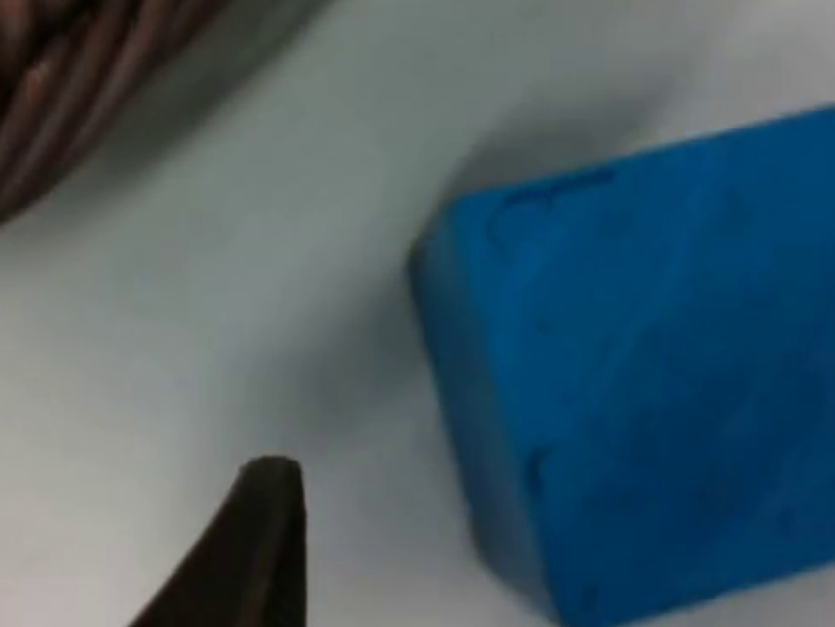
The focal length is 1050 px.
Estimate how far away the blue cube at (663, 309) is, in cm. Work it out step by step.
Real span ~ 4.9 cm
Edges: (625, 158), (735, 589)
Span in the image = sqrt((735 - 625)**2 + (589 - 158)**2) = 445 px
Distance from the camera = focal length * real span / span in the image = 1050 * 4.9 / 445 = 11.6 cm
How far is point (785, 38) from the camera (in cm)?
17.8
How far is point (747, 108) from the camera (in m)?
0.18
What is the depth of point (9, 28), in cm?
10.3
